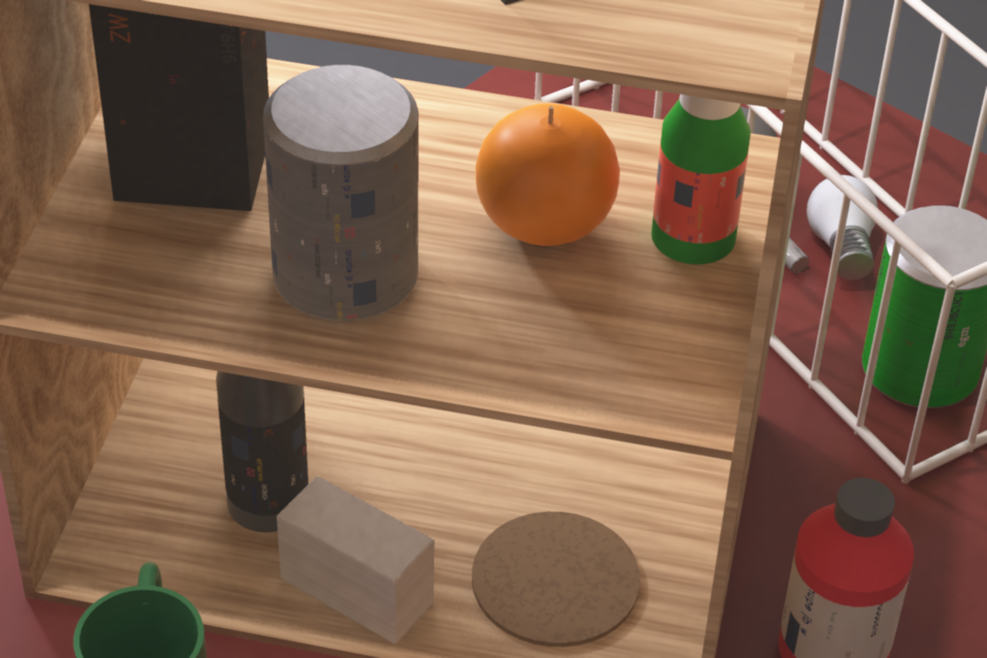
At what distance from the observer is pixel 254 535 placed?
1278 millimetres

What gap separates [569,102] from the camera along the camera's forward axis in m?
1.581

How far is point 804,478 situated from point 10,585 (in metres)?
0.472

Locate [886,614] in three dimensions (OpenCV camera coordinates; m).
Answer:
(0.210, 0.152, 1.176)

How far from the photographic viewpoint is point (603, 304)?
111.5 cm

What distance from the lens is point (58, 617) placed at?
1.239 m

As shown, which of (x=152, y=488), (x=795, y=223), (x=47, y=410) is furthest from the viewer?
(x=795, y=223)

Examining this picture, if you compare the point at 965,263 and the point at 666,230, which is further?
the point at 965,263

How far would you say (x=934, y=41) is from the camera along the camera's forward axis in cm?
271.2

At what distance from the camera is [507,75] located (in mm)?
1602

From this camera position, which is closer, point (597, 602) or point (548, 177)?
point (548, 177)

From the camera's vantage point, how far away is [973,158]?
1405mm

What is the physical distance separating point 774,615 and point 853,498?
0.428 ft

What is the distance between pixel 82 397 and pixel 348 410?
6.62 inches

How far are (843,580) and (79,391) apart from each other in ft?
1.460

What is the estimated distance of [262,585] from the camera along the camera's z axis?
1251 mm

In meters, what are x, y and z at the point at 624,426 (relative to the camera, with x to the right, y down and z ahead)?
(0.063, 0.047, 1.055)
